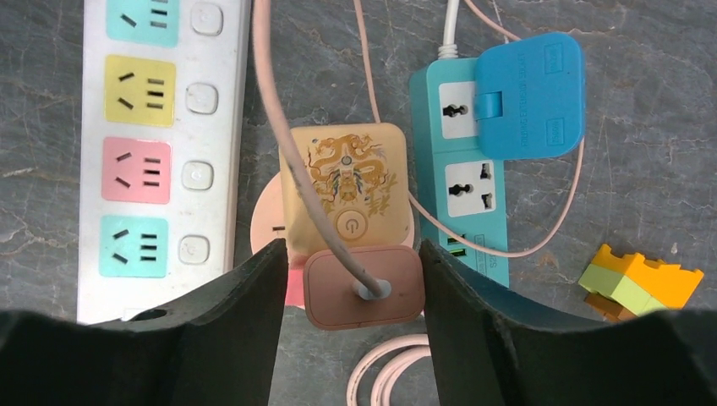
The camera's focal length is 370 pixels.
| fingers to the blue adapter @ (x=528, y=69) forward along the gripper's axis | 10 cm |
| lateral gap from the gripper to the teal power strip @ (x=441, y=80) | Right: 5 cm |
| lateral correction for the blue adapter @ (x=528, y=69) | Right: 9 cm |
| gripper approach distance the teal power strip @ (x=441, y=80) | 12 cm |
